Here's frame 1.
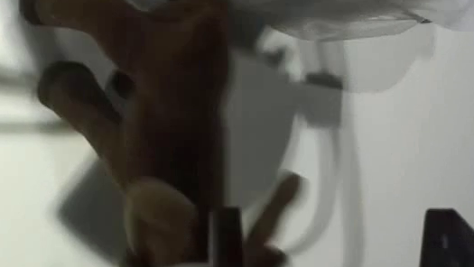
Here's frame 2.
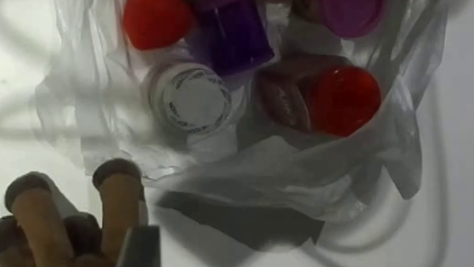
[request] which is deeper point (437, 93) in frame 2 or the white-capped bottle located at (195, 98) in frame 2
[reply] point (437, 93) in frame 2
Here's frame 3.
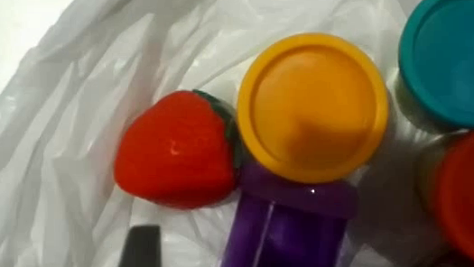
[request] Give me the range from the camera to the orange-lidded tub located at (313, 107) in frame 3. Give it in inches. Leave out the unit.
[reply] 9.0
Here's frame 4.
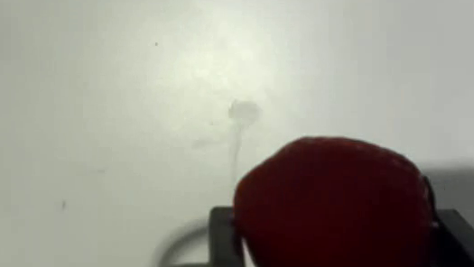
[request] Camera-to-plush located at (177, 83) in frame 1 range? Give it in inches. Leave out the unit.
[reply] 12.7
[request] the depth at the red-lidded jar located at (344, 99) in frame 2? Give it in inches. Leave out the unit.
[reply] 16.0
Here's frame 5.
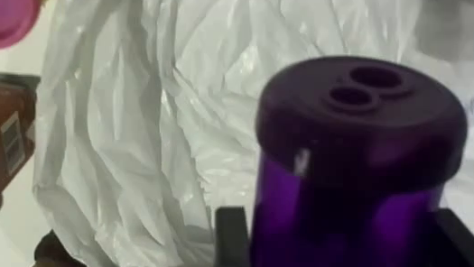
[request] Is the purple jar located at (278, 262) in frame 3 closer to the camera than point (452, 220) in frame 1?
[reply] No
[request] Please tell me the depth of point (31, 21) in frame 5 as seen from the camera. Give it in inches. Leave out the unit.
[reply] 10.3
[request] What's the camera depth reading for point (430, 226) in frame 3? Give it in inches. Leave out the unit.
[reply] 10.9
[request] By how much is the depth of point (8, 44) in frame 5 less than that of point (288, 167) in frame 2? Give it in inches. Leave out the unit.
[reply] 6.1
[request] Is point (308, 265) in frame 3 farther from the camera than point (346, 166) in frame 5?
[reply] Yes
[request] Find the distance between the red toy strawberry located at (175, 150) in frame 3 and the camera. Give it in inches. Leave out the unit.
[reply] 9.5
